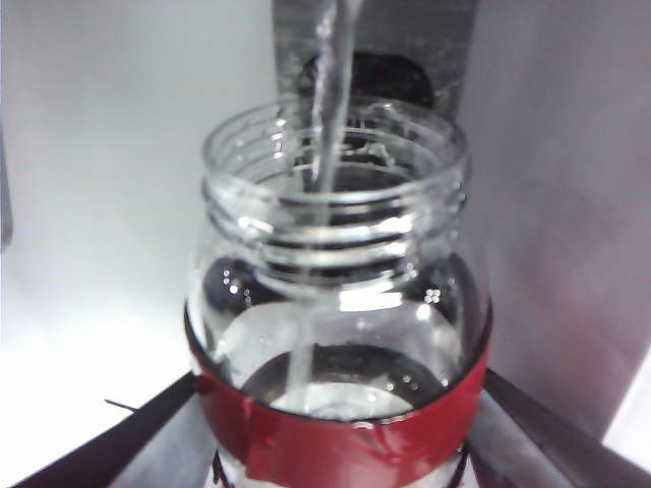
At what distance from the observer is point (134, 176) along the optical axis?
0.154 meters

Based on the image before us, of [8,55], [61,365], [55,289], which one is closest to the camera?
[8,55]

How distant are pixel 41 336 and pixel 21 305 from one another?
0.055ft

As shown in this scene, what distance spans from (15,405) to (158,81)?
0.176 m

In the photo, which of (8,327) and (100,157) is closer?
(100,157)

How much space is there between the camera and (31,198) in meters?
0.166

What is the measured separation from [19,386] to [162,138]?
152mm

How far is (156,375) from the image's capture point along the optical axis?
198mm

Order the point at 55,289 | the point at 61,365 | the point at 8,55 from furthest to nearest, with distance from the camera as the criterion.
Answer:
the point at 61,365
the point at 55,289
the point at 8,55

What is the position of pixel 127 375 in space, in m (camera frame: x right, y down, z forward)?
(-0.089, 0.058, 0.202)

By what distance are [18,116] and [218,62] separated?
2.85 inches

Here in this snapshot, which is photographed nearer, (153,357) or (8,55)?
(8,55)

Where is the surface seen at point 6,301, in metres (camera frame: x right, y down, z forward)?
(-0.136, 0.024, 0.194)

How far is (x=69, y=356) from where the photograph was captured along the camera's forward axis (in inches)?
8.07

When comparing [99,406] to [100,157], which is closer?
[100,157]

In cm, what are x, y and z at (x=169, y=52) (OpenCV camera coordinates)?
(-4.7, -5.5, 13.4)

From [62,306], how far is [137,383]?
4.6 cm

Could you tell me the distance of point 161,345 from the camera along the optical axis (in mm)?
190

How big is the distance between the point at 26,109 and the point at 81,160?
0.022 meters

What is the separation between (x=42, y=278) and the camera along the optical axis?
18.5 centimetres

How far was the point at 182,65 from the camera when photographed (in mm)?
136

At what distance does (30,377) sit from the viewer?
215 millimetres

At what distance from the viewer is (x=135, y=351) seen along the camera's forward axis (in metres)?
0.194
